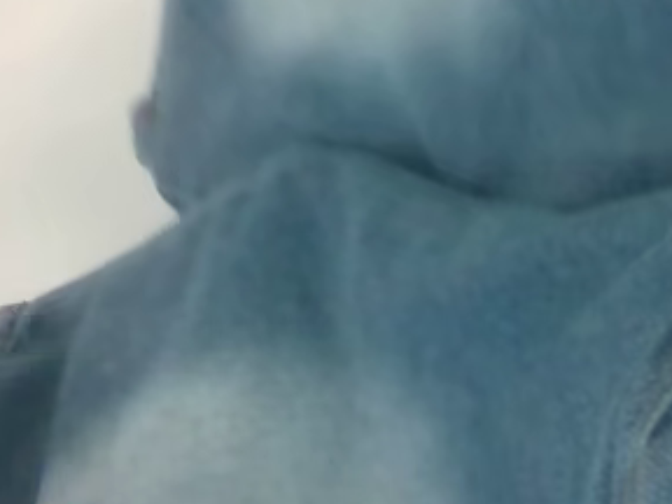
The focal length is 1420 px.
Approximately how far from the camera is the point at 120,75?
25.26 inches

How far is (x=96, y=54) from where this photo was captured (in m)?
0.672

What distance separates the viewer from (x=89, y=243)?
25.77 inches

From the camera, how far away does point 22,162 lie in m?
0.757

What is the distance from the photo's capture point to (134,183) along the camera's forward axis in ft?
2.009

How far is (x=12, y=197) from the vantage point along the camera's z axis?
76.3 cm
